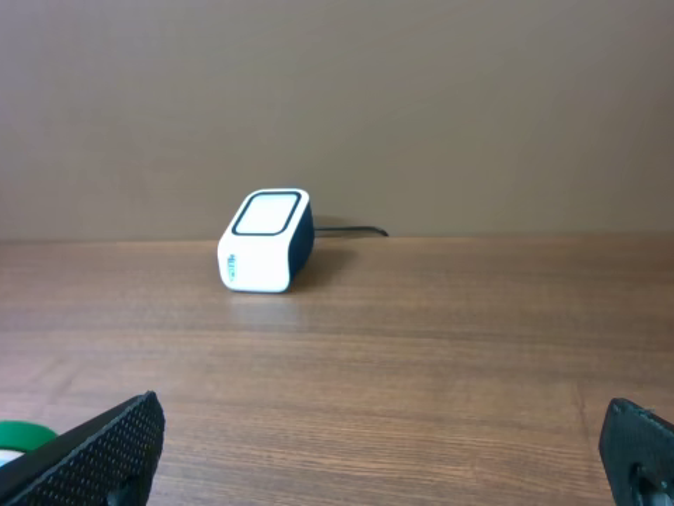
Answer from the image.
Q1. Is the round green lid at (18, 436) positioned to the left or right of the gripper in this frame?
A: left
B: right
A1. A

Q2. camera image wise should i go up or down to be aiming at the round green lid at (18, 436)
A: up
B: down
A2. B

Q3. Estimate the camera's range to the round green lid at (18, 436).
A: 41.1 centimetres
B: 27.2 centimetres
C: 62.2 centimetres
A3. B

